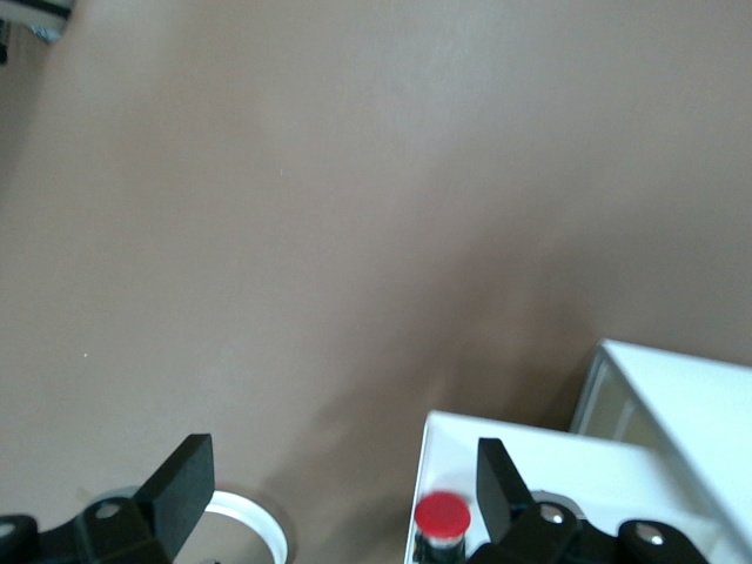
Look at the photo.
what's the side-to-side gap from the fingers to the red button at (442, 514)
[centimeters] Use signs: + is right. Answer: 5.3
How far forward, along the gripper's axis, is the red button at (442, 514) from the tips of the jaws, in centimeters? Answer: 11.7
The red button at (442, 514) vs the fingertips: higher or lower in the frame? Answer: lower
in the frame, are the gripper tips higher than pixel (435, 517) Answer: yes
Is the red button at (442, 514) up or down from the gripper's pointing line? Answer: down
